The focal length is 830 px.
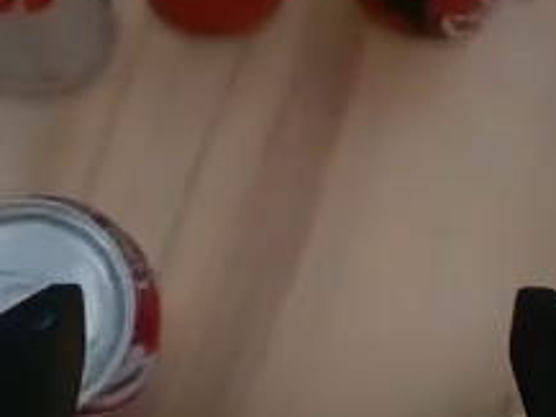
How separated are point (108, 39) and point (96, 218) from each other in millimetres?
150

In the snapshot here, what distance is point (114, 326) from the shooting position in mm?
191

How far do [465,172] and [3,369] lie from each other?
0.28 metres

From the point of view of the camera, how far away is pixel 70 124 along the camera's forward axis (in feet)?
1.08

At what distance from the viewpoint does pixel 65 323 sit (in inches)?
3.70

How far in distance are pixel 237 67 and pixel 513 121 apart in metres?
0.12

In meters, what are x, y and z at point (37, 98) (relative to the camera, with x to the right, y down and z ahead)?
(-0.098, -0.045, 0.330)

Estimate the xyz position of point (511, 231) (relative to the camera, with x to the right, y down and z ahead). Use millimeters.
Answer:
(92, 9, 337)

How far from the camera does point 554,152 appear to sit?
348 mm

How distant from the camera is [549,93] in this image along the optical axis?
0.36 m

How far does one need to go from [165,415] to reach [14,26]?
14.8 cm

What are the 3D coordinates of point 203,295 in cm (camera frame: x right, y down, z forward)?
(-2.9, 3.3, 31.7)

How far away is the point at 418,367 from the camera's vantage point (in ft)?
1.05

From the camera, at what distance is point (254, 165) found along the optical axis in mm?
334

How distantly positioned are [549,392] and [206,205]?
236 millimetres

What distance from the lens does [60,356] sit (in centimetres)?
9.2

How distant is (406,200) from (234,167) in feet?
0.23

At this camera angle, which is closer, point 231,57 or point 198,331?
point 198,331

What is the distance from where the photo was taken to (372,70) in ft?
1.15
